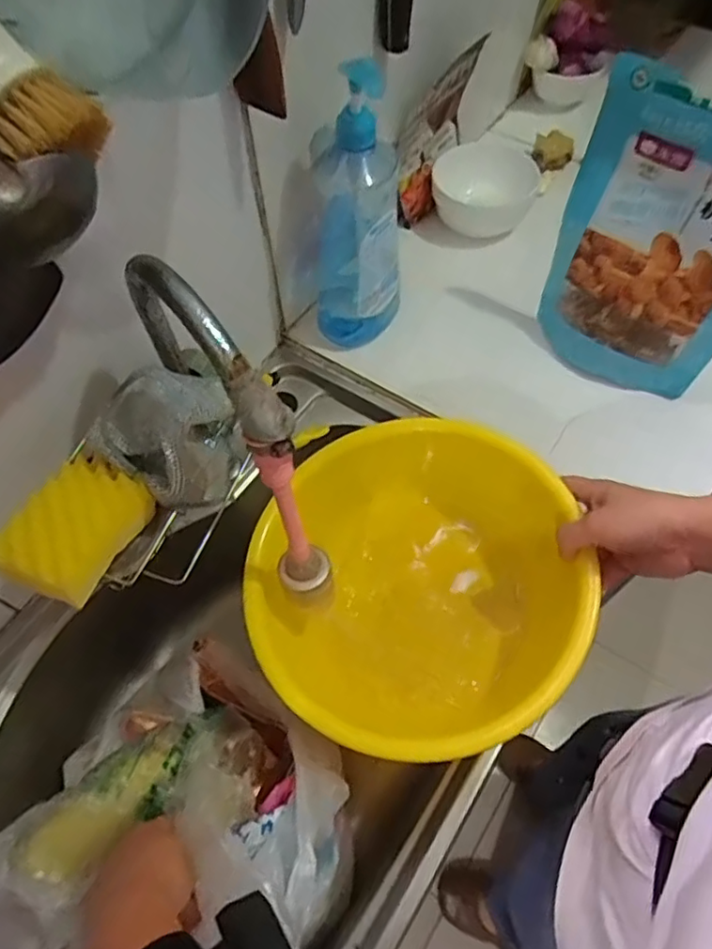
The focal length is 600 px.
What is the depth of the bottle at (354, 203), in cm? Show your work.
Endpoints: (349, 59), (358, 347)
True size ≈ 28.9 cm
Apparent size = √((358 - 349)² + (347 - 59)²) = 288 px
Distance = focal length × true size / apparent size = 600 × 28.9 / 288 = 60.2 cm
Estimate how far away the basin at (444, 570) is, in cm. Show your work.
Endpoints: (243, 590), (600, 590)
True size ≈ 31.3 cm
Apparent size = 600 - 243 = 357 px
Distance = focal length × true size / apparent size = 600 × 31.3 / 357 = 52.6 cm
